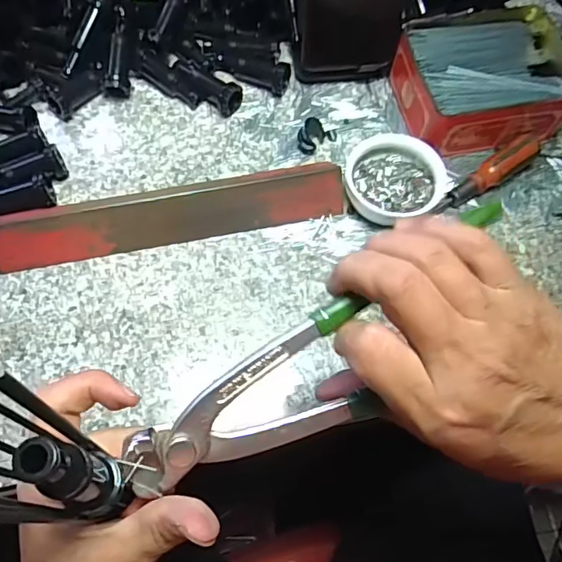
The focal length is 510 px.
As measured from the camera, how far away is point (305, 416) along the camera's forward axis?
23.0cm

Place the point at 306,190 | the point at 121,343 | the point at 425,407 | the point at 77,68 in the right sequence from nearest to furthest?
the point at 425,407
the point at 121,343
the point at 306,190
the point at 77,68

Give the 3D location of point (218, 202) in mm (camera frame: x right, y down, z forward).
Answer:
(-49, -60, 393)

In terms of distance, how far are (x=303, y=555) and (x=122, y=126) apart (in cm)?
48.8

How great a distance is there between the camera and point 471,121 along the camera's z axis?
1.351 feet

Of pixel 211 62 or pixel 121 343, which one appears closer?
pixel 121 343

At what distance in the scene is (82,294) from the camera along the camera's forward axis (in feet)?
1.19

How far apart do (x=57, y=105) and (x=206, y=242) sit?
17.2 cm

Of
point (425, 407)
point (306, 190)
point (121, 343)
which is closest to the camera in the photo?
point (425, 407)

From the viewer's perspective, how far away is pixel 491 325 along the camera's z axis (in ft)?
0.66

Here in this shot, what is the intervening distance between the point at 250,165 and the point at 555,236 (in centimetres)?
24.4

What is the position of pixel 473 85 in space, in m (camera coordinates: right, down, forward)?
(0.152, -0.155, 0.433)

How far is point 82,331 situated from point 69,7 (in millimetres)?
275

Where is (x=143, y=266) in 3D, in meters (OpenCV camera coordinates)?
(-0.102, -0.010, 0.376)

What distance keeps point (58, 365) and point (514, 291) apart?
0.28m

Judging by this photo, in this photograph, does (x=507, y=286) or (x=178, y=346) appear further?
(x=178, y=346)

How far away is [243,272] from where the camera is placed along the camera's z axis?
14.96 inches

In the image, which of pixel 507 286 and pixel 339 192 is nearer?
pixel 507 286

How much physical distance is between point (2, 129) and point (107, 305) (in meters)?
0.20

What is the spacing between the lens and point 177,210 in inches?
15.27

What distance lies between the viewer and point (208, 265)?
14.96 inches

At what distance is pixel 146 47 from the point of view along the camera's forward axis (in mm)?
447

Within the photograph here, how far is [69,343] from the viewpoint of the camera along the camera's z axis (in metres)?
0.35
